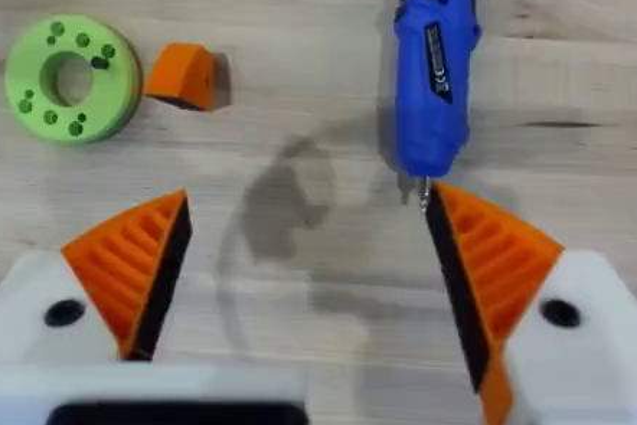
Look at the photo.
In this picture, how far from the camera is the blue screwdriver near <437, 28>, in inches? In this image, the depth of the blue screwdriver near <437, 28> is roughly 12.8 in.
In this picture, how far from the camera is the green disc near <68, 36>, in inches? In this image, the depth of the green disc near <68, 36> is roughly 14.1 in.
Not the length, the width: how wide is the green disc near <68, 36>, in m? The span of the green disc near <68, 36> from edge to edge is 0.091 m.
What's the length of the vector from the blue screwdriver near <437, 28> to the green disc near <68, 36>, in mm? Measured point to point, the blue screwdriver near <437, 28> and the green disc near <68, 36> are 244 mm apart.
